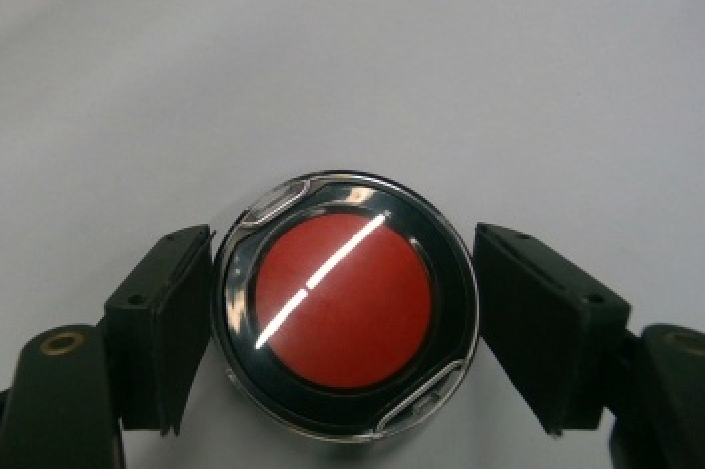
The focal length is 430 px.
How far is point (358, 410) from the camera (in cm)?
7.5
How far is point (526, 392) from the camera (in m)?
0.078
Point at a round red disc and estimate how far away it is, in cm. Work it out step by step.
Location: (344, 298)
Endpoints: (254, 301), (430, 301)
Apparent size = 430 - 254 = 176 px
Physical size ≈ 3.3 cm
Depth = focal length * physical size / apparent size = 430 * 3.3 / 176 = 8.1 cm
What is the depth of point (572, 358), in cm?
6.6
